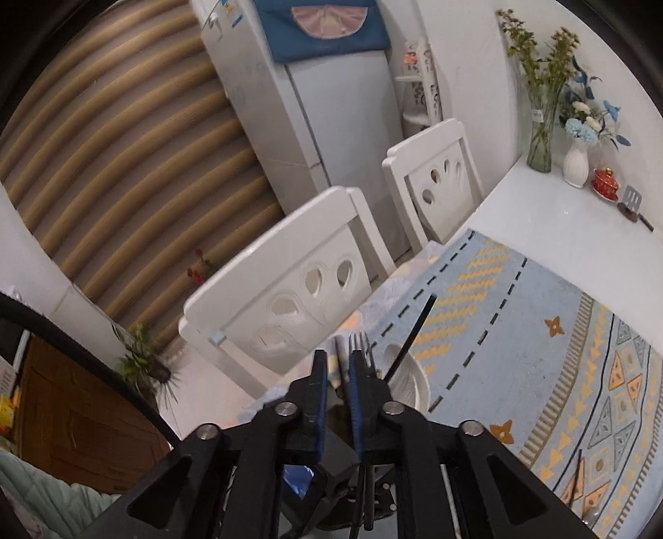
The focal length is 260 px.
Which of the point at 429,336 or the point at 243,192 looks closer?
the point at 429,336

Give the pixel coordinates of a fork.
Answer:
[360,344]

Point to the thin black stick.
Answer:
(414, 333)

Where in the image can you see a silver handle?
(339, 353)

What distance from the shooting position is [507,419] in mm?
246

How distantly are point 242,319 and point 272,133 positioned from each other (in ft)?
2.846

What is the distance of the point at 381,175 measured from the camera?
106.9 centimetres

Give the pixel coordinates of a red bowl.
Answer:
(604,183)

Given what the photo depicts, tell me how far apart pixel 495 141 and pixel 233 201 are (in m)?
1.325

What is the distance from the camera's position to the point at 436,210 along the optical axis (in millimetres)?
569

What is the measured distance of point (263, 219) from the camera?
150.5 centimetres

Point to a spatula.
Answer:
(631, 203)

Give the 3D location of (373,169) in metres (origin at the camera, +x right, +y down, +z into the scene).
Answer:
(0.180, -0.544, 1.024)

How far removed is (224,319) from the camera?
355mm

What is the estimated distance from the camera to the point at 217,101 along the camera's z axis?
0.959m

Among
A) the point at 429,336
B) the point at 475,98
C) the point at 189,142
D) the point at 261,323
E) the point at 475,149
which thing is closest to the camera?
the point at 429,336

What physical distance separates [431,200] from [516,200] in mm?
241

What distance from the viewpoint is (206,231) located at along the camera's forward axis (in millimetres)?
1311

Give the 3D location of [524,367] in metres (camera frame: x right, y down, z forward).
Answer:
(0.275, 0.107, 0.278)

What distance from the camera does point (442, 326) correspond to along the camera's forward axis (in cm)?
36.1

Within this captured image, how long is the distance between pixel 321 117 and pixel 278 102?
0.168 m

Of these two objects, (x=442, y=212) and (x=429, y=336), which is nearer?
(x=429, y=336)
